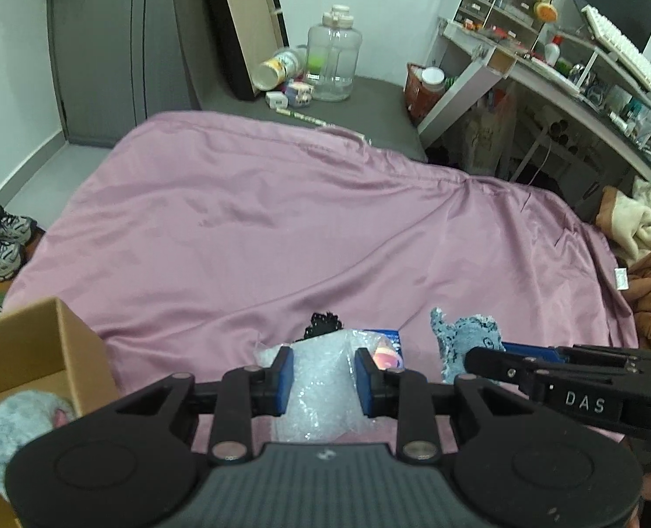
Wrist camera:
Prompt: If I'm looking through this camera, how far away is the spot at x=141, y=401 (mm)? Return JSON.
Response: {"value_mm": 76}

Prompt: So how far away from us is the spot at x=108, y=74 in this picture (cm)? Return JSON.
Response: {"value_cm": 88}

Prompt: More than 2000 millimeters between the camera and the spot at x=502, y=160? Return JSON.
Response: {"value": false}

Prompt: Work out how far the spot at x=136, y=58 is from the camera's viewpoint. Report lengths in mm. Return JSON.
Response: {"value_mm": 840}

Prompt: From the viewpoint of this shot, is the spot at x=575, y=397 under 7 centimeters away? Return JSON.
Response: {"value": false}

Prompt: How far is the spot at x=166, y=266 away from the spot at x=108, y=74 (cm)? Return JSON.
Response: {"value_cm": 115}

